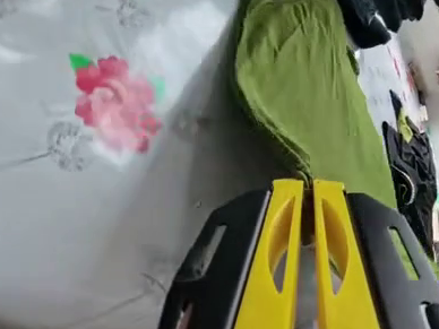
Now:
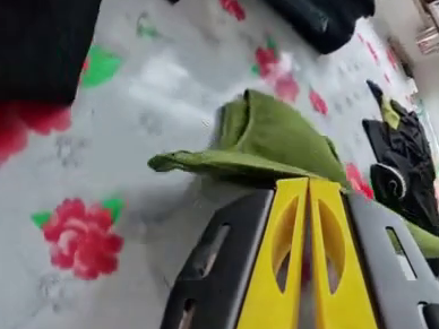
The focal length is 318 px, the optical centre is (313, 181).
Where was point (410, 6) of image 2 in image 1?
[438, 36]
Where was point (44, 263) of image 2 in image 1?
[66, 109]
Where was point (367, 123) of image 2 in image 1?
[386, 126]
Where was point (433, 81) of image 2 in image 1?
out of view
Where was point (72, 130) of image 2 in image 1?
out of view
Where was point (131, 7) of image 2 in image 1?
out of view
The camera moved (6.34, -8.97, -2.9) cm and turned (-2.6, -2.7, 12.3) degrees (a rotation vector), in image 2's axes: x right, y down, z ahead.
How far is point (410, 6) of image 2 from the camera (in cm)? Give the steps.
Match in image 1: (438, 36)
Lens distortion: too large to triangulate
Depth ≈ 206.3 cm
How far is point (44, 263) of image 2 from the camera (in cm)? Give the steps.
Match in image 1: (66, 109)
Lens distortion: too large to triangulate
Depth ≈ 20.5 cm
